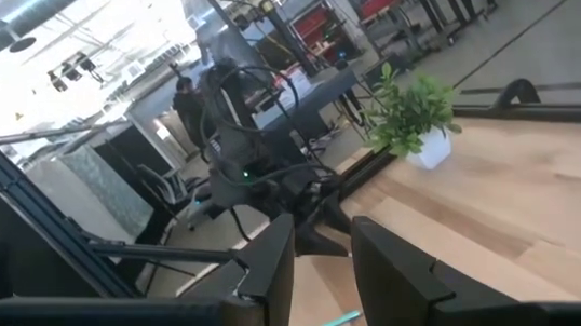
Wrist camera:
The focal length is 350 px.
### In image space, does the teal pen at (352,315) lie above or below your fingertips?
below

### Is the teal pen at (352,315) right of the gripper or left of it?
right

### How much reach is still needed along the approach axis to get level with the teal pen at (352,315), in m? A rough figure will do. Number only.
0.24

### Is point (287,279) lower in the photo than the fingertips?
yes

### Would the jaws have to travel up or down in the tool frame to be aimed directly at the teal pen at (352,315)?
down

